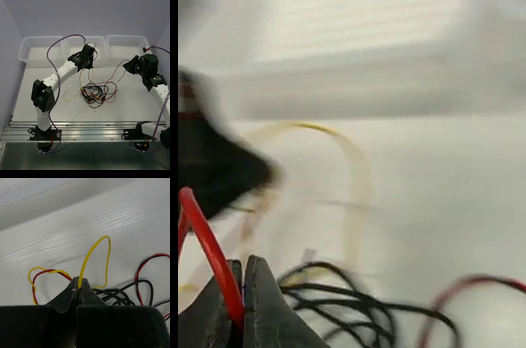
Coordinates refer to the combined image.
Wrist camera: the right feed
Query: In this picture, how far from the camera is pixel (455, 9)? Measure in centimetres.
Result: approximately 51.9 cm
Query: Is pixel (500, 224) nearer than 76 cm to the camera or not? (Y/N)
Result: Y
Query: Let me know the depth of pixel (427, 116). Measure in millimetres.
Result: approximately 500 mm
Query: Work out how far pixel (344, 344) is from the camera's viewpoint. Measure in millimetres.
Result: approximately 453 mm
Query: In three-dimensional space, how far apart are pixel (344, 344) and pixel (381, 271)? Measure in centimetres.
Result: approximately 7.2 cm
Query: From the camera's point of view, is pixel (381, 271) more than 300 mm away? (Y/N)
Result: Y
